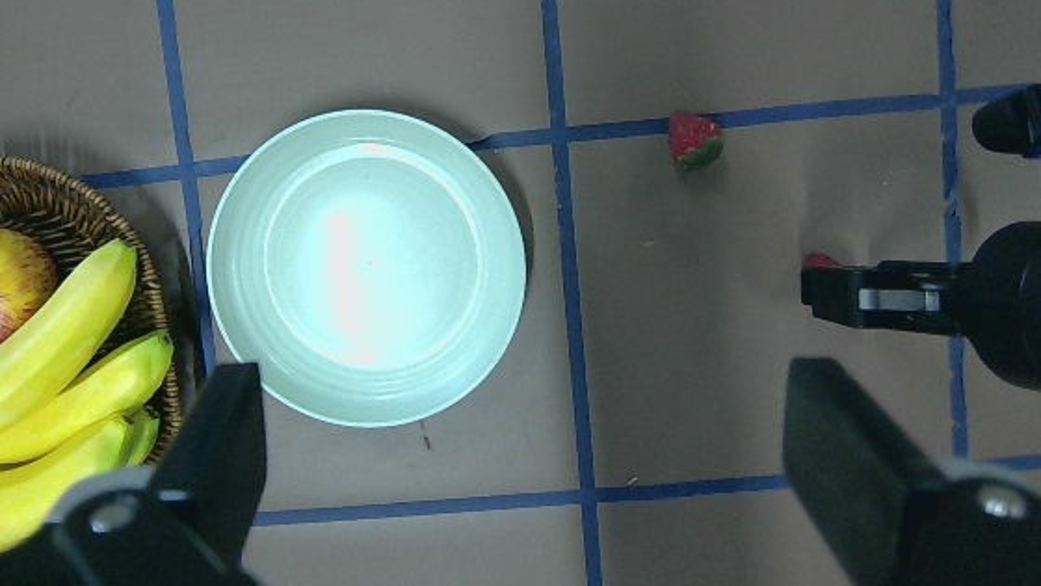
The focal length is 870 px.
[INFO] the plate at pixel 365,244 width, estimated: 19.6 centimetres.
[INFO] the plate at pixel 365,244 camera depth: 55.0 centimetres.
